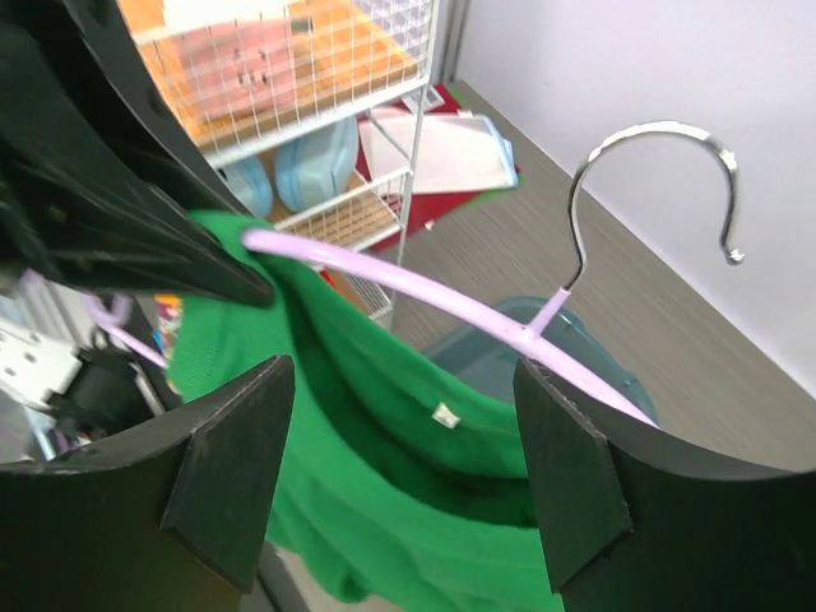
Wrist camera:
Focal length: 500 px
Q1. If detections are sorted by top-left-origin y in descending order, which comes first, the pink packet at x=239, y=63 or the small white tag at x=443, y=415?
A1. the small white tag

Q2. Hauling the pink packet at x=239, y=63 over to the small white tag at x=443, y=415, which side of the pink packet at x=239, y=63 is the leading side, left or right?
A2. right

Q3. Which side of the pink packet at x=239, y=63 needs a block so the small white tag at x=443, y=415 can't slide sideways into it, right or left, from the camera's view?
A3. right

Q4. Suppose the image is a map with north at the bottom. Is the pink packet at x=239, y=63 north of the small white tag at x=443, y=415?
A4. no

